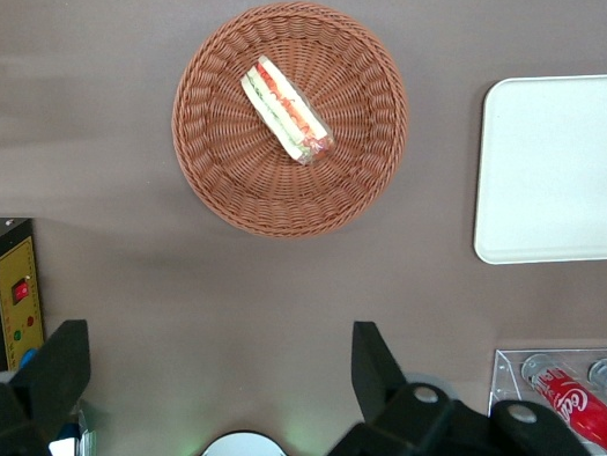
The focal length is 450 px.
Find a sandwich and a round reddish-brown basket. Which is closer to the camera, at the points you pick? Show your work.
Sandwich: pixel (285, 110), depth: about 51.3 cm
Round reddish-brown basket: pixel (221, 167), depth: about 61.1 cm
Comparison: 51.3 < 61.1
Answer: sandwich
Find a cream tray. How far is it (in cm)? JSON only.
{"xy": [555, 167], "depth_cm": 62.8}
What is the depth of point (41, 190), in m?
0.63
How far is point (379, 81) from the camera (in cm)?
56.2
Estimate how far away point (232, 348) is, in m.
0.69
